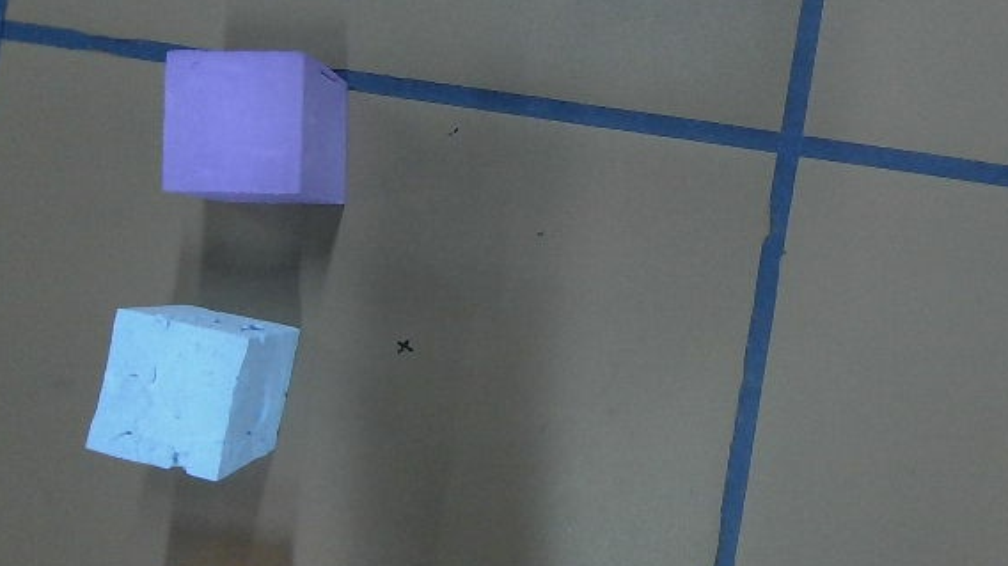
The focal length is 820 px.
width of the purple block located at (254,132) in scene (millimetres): 79
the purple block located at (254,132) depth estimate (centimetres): 33.9
